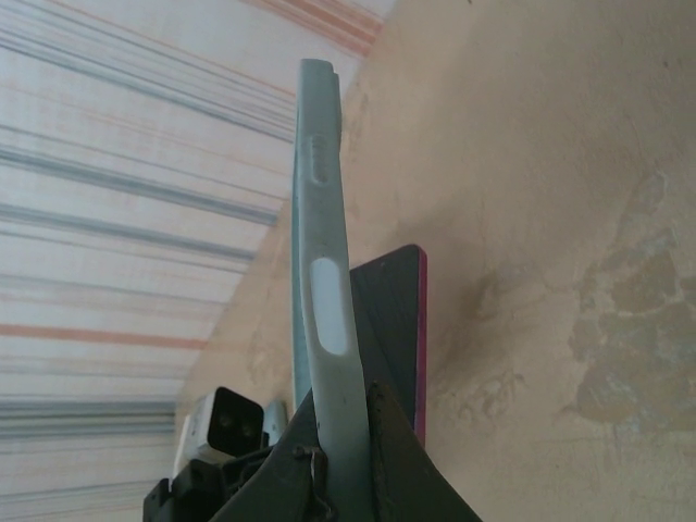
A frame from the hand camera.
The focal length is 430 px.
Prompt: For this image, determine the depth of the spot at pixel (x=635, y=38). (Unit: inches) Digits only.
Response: 8.1

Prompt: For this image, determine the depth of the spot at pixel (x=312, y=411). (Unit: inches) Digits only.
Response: 3.1

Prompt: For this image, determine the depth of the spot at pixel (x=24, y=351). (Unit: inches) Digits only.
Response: 28.1

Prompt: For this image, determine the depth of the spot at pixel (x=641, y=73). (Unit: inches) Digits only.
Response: 7.9

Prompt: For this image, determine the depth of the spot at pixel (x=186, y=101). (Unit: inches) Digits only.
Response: 17.4

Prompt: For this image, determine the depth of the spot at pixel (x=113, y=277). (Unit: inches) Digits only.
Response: 24.5

